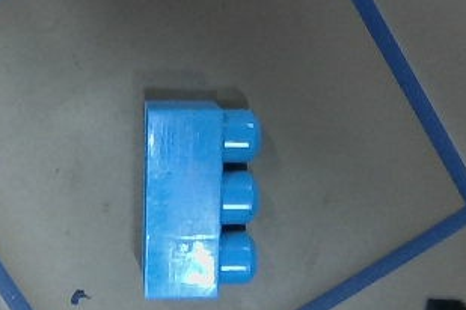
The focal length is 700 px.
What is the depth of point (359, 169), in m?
0.379
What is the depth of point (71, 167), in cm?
36.9
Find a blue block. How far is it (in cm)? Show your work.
Location: (192, 199)
Edge pixels: (199, 296), (203, 101)
Size in the image = sqrt((203 - 199)^2 + (296 - 101)^2) = 195 px
Actual size ≈ 9.7 cm
Distance from the camera = focal length * actual size / size in the image = 700 * 9.7 / 195 = 34.8 cm
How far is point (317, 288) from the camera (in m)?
0.384
